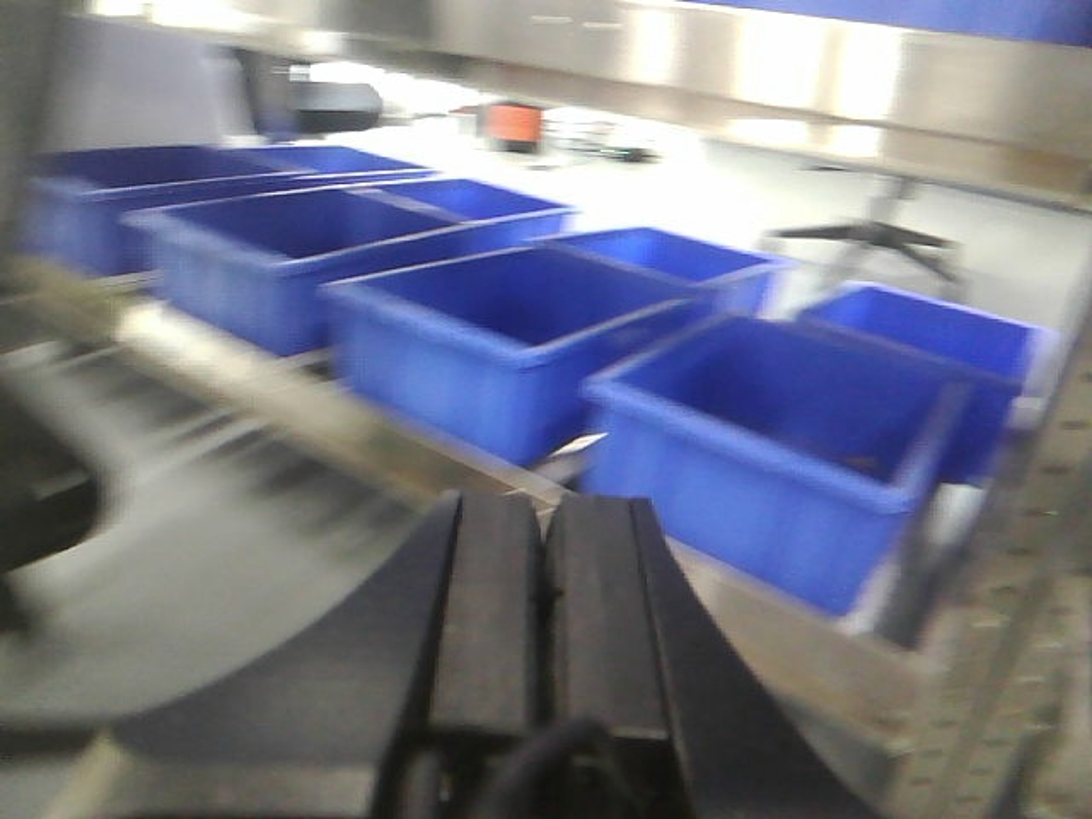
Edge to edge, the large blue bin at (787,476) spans 36.5 centimetres.
